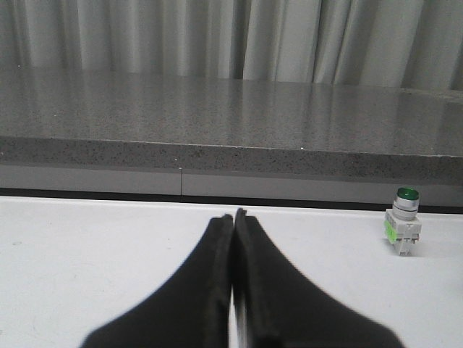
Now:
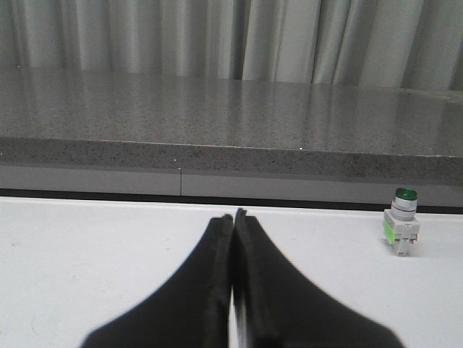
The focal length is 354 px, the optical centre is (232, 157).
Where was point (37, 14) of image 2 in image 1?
[38, 13]
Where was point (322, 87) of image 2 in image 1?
[323, 86]
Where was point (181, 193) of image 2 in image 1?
[181, 192]
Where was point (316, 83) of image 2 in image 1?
[317, 82]
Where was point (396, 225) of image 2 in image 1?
[398, 225]
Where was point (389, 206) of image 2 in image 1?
[391, 206]
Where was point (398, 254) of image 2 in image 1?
[399, 253]
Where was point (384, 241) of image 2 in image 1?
[386, 240]
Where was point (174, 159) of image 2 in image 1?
[175, 159]
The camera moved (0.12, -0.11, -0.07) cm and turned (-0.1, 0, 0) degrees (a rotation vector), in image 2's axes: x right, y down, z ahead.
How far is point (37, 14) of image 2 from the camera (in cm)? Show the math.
In image 1: (38, 13)
Lens distortion: small
With the camera's turn undone = (38, 13) rotated by (0.1, 0, 0) degrees = (38, 12)
Disparity in y = 12 - 14 = -2 px, too small to triangulate
Estimated depth ~ 102.9 cm
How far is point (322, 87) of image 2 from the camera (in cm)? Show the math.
In image 1: (323, 86)
Lens distortion: small
With the camera's turn undone = (323, 86) rotated by (0.1, 0, 0) degrees = (323, 85)
Disparity in y = 85 - 87 = -2 px, too small to triangulate
Estimated depth ~ 102.8 cm
